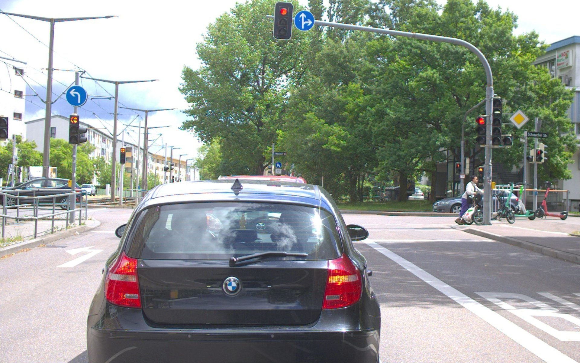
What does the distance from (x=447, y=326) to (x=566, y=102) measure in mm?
49516

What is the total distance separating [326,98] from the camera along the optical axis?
72169mm

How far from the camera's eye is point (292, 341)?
541cm

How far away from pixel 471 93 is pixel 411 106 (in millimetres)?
9026

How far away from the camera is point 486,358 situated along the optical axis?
28.0 feet

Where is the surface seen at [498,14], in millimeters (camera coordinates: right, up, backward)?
(12187, 9398, -59857)

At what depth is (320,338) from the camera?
555 centimetres

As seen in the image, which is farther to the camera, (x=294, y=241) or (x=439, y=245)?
(x=439, y=245)

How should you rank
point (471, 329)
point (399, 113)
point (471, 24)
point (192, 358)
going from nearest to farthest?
point (192, 358) < point (471, 329) < point (399, 113) < point (471, 24)

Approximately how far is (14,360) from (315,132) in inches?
2490

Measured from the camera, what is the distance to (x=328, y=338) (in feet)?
18.1

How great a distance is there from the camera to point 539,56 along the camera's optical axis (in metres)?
57.1

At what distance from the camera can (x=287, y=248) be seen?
20.1ft

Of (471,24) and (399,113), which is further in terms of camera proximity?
(471,24)

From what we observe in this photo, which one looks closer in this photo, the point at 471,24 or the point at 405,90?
the point at 405,90

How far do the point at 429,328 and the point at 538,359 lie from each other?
175 cm

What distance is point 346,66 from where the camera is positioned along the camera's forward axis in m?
70.3

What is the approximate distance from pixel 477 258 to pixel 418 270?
2.82m

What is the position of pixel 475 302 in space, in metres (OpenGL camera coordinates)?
(2.21, -1.47, -12.25)

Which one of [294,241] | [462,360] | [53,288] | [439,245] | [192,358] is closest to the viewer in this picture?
[192,358]

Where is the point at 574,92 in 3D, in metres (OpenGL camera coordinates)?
(16.32, 4.83, -59.09)

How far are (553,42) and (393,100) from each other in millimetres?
11057

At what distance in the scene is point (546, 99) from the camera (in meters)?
57.1
